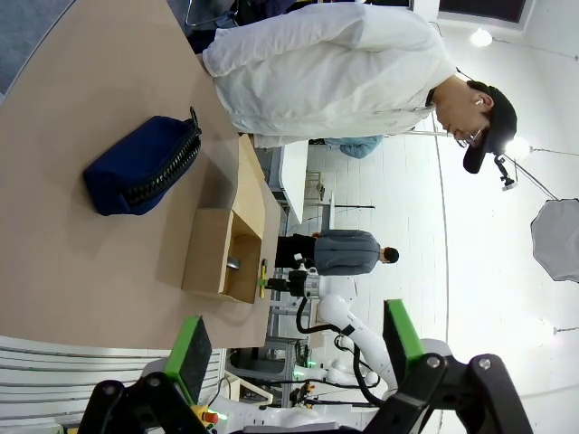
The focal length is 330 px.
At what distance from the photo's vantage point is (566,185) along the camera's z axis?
3593 millimetres

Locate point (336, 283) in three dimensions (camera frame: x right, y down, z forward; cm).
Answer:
(15.5, 21.4, 112.6)

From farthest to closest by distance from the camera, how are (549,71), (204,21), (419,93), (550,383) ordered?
1. (549,71)
2. (550,383)
3. (204,21)
4. (419,93)

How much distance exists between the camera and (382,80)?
27.23 inches

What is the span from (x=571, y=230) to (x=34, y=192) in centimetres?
217.1

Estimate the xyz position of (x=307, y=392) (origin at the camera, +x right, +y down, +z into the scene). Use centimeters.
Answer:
(13.5, 160.1, 278.9)

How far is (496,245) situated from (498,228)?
273 mm

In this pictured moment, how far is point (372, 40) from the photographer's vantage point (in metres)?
0.624

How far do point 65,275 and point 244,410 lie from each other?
855 millimetres

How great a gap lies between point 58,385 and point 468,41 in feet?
21.863

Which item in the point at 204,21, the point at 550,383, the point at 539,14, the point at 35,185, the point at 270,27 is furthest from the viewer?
the point at 539,14

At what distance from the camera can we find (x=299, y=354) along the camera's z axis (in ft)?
9.537

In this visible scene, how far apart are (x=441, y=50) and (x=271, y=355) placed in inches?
118.68

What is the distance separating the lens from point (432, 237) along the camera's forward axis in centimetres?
438.9

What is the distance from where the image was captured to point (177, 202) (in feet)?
2.039

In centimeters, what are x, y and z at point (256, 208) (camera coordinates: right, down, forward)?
(-9.4, -3.6, 84.8)

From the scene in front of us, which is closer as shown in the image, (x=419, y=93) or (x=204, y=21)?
(x=419, y=93)

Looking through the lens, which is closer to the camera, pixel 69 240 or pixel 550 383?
pixel 69 240

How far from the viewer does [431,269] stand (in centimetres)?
423.4

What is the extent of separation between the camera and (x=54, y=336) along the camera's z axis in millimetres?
317

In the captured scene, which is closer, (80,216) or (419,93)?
(80,216)

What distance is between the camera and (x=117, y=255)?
0.450 meters

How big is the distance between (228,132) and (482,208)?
460.0 cm
